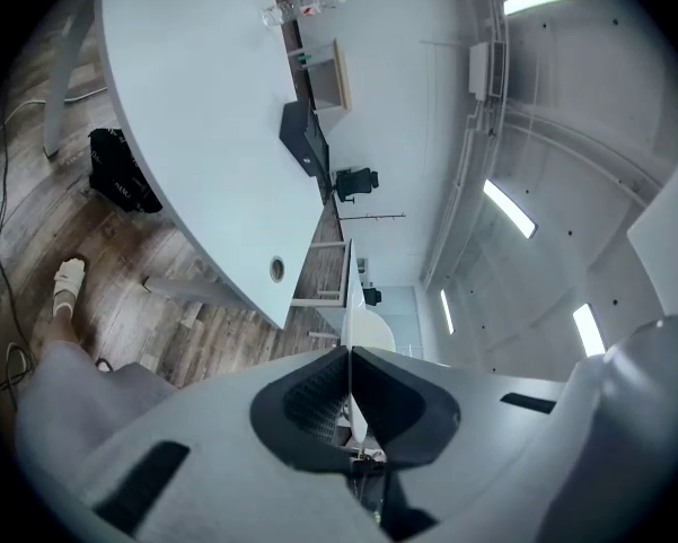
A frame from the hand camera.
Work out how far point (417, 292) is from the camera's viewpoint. Point (417, 292) sits about 556.5 cm away.
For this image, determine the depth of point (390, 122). About 239.8 cm from the camera.
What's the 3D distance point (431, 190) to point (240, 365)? Roughly 436.8 cm.
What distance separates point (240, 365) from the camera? Estimated at 112.6 cm.
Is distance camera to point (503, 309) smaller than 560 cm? Yes.
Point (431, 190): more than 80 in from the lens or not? Yes.
